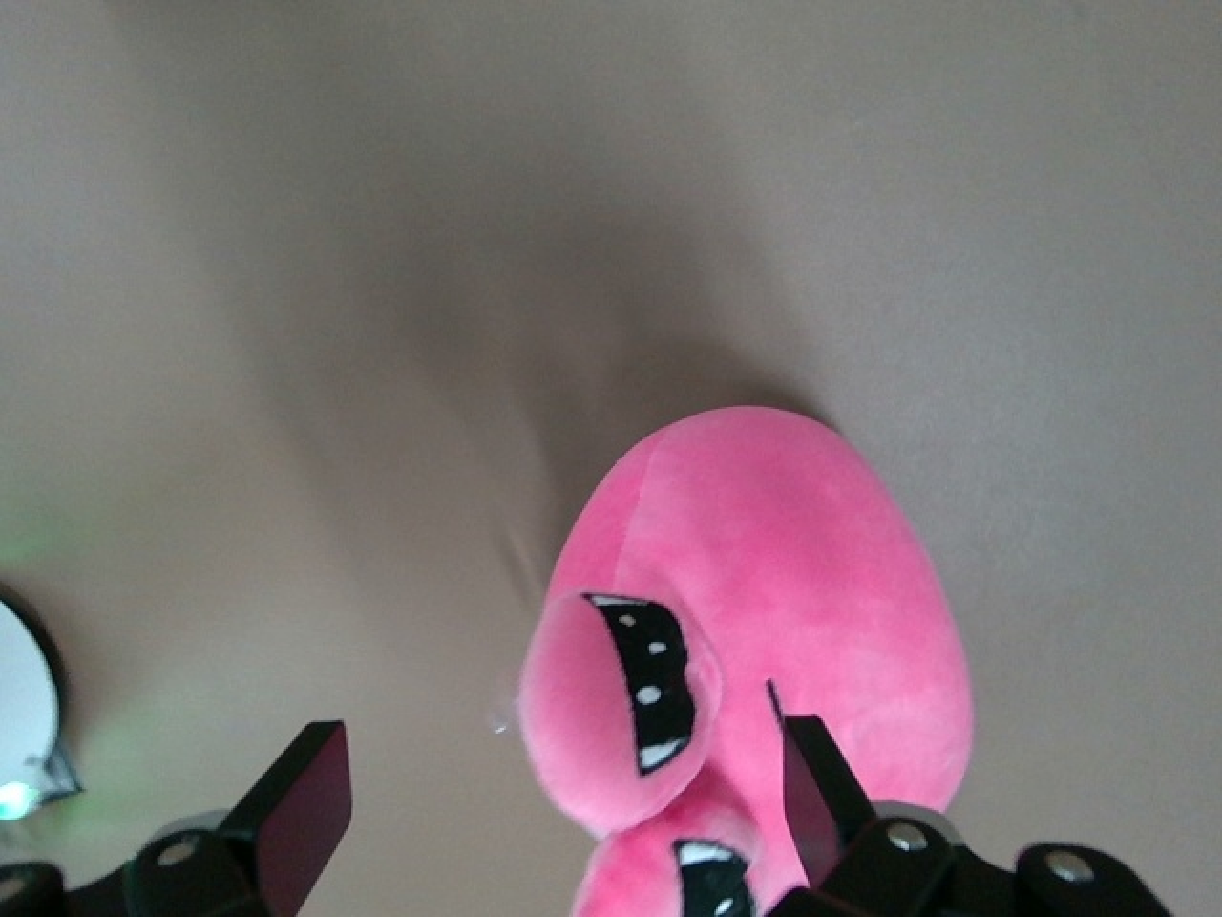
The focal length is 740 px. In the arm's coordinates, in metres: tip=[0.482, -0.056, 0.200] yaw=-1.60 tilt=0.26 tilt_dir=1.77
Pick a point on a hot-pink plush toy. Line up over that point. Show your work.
Hot-pink plush toy: at (739, 558)
Spot straight below the gripper: (598, 676)
Gap right in the image ≈ 0.031 m
Gap up in the image ≈ 0.018 m
Image right, in the arm's axes = (cos(yaw), sin(yaw)) = (cos(-1.60), sin(-1.60)) = (-0.029, -1.000)
Image up, in the arm's axes = (-sin(yaw), cos(yaw)) = (1.000, -0.029)
Move = gap right × image right + gap up × image up = 0.031 × (-0.029, -1.000) + 0.018 × (1.000, -0.029) = (0.017, -0.032) m
Target = tip + move = (0.482, -0.056) + (0.017, -0.032) = (0.499, -0.088) m
Distance to move = √(0.017² + (-0.032)²) = 0.036 m
Lined up before moving (within 0.02 m)? 0.036 ≥ 0.02, so no
